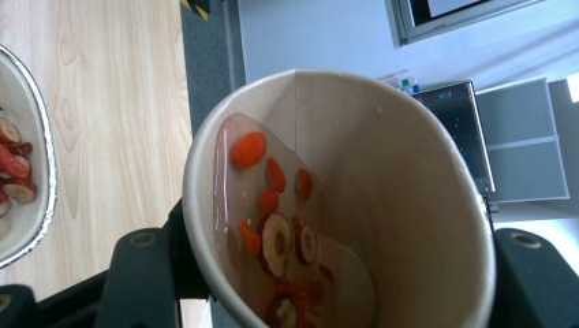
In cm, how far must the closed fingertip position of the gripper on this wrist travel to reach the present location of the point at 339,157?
1.9

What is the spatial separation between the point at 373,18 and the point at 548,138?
127.2 centimetres

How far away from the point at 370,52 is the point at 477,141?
2.539 feet

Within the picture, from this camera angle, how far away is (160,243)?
6.8cm

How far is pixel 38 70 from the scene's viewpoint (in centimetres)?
30.7

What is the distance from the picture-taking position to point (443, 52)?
4.150 feet

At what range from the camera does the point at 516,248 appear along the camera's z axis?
0.063m

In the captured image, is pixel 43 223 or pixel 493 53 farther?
pixel 493 53

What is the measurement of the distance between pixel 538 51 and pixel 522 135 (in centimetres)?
60.6

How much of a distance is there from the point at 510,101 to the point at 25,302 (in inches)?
87.87

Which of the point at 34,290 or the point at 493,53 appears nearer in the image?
the point at 34,290

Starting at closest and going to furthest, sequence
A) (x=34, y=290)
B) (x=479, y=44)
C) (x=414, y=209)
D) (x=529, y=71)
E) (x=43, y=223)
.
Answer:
1. (x=414, y=209)
2. (x=43, y=223)
3. (x=34, y=290)
4. (x=479, y=44)
5. (x=529, y=71)

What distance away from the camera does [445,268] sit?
74 millimetres

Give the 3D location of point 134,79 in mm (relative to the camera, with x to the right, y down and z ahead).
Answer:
(-214, -116, 409)

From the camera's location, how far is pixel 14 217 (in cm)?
18.1

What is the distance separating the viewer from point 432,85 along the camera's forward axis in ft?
5.300

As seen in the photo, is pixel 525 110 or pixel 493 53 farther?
pixel 525 110

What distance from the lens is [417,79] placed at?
1.487 meters

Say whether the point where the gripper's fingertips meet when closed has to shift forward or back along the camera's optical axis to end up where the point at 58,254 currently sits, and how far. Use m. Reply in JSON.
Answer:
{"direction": "forward", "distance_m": 0.182}

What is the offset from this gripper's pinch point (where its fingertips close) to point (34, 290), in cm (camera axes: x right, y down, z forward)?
(-24.5, 11.1, 16.2)

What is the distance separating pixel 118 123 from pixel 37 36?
11.6cm

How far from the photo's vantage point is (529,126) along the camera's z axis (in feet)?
5.690

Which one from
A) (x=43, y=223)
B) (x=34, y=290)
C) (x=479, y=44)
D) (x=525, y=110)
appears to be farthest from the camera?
(x=525, y=110)

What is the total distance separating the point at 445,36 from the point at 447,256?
1455 millimetres

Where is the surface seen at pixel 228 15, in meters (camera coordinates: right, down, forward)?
(-0.349, -0.864, 1.724)

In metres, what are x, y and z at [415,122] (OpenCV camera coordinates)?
(0.038, -0.012, 0.089)

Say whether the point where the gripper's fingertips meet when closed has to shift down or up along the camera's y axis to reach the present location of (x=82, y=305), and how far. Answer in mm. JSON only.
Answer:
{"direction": "down", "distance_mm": 25}
